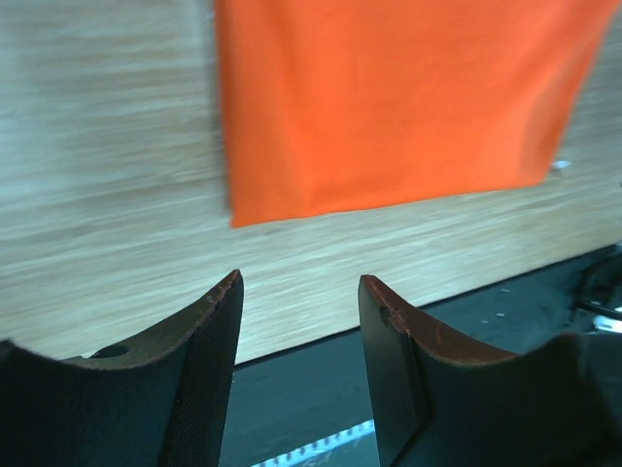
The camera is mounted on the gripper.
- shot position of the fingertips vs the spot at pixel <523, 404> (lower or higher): higher
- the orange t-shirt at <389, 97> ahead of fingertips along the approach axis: 8.8 cm
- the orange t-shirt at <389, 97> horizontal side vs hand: right
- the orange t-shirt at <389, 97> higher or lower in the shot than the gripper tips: higher
